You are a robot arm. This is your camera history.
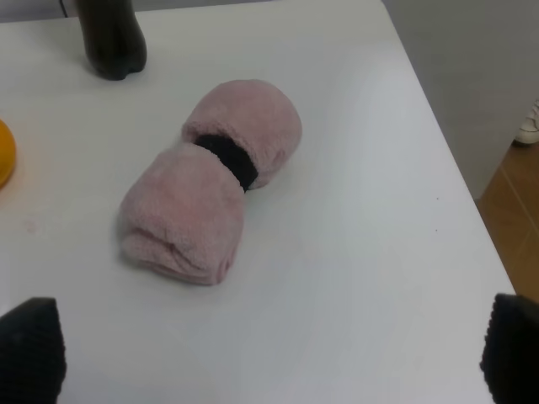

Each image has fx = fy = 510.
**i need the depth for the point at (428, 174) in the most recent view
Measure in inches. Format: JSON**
{"result_in": 18.2}

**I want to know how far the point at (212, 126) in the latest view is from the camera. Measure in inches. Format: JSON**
{"result_in": 16.1}

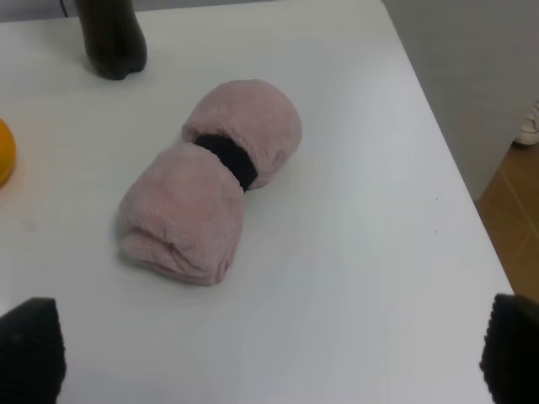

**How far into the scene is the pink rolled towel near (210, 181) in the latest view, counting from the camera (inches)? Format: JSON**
{"result_in": 14.5}

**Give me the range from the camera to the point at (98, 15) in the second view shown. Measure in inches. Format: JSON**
{"result_in": 18.9}

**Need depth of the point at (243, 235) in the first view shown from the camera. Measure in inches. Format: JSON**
{"result_in": 16.8}

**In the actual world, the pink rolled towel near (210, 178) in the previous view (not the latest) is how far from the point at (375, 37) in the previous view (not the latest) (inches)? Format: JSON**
{"result_in": 12.4}

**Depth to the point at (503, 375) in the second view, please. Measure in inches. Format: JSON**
{"result_in": 4.6}

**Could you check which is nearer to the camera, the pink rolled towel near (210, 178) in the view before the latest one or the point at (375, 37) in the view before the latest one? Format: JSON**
{"result": "pink rolled towel near (210, 178) in the view before the latest one"}

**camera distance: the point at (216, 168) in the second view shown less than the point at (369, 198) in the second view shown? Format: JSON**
{"result": true}

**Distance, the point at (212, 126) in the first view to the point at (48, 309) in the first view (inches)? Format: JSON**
{"result_in": 12.6}

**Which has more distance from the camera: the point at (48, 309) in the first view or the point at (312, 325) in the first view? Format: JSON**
{"result": "point at (312, 325) in the first view"}

